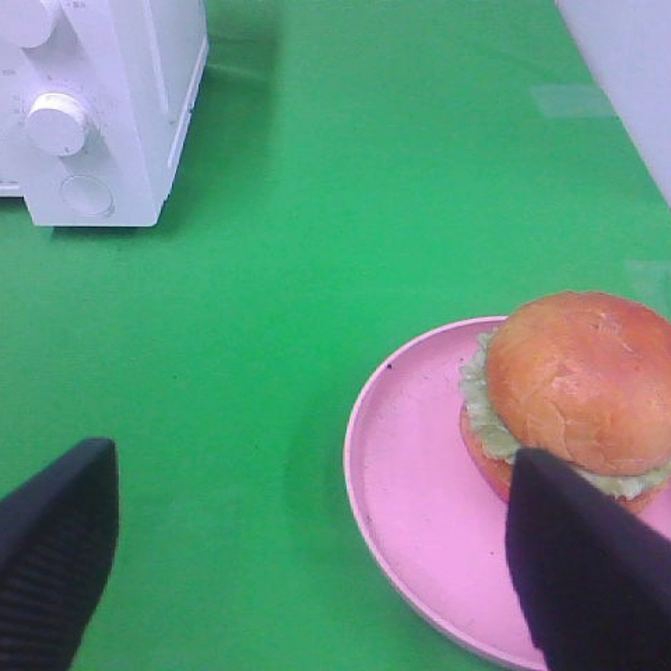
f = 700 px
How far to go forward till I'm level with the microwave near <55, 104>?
35.2 cm.
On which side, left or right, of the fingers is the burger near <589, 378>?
Right.
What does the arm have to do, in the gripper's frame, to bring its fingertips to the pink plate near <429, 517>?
Right: 6.2 cm, down: 16.4 cm, forward: 20.6 cm.
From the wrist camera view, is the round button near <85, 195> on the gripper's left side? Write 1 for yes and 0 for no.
1
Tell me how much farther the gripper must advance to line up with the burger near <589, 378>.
18.3 cm.
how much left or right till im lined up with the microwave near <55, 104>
Left: 15.6 cm.
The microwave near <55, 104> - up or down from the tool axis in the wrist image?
Up.
